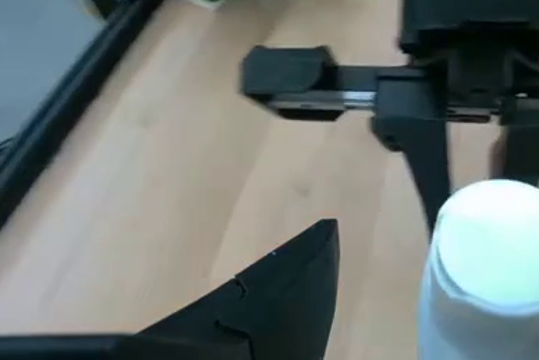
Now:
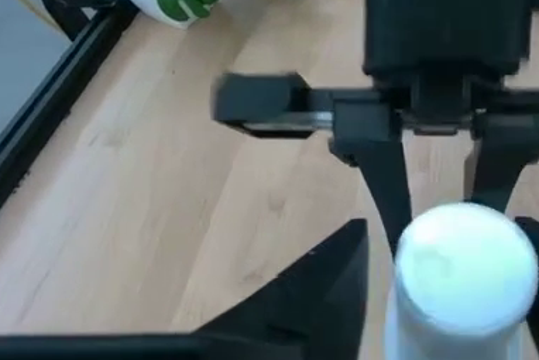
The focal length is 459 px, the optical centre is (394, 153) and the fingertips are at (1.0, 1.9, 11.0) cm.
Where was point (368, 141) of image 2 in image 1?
[411, 120]
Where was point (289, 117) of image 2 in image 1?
[318, 95]
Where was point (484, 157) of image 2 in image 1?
[513, 142]
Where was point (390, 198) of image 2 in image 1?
[430, 179]
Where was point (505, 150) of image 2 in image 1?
[537, 133]
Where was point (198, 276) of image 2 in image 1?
[222, 261]
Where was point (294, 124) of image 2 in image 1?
[323, 103]
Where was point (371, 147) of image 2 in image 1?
[414, 126]
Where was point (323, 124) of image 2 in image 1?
[354, 104]
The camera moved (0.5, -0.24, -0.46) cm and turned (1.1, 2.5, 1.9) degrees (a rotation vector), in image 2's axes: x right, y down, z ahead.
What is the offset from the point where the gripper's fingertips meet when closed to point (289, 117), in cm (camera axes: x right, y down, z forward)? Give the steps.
Same point in image 1: (318, 95)
Lens distortion: small, but the parallax is too slight for a reliable depth
Depth by eye: about 18.7 cm
Right of the camera = (x - centre x) * depth / focal length = (289 - 394) * 18.7 / 459 = -4.3 cm
Down from the camera = (y - centre y) * depth / focal length = (117 - 153) * 18.7 / 459 = -1.5 cm
Offset = (right, down, depth) - fingertips = (-4.3, -1.5, 18.7) - (1.0, 1.9, 11.0) = (-5.3, -3.4, 7.7) cm
Is that point where the fingertips would close? no
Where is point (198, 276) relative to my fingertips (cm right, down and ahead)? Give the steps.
Same point in image 1: (222, 261)
Lens distortion: small
With the camera's turn undone = (222, 261) rotated by (-1.1, -2.5, -1.9) degrees = (202, 278)
Shift in x = 202 - 198 = 4 px, too small to triangulate
Depth by eye: about 27.8 cm
Right of the camera = (x - centre x) * depth / focal length = (198 - 394) * 27.8 / 459 = -11.9 cm
Down from the camera = (y - centre y) * depth / focal length = (276 - 153) * 27.8 / 459 = 7.4 cm
Offset = (right, down, depth) - fingertips = (-11.9, 7.4, 27.8) - (1.0, 1.9, 11.0) = (-12.9, 5.5, 16.8) cm
Is that point where the fingertips would close? no
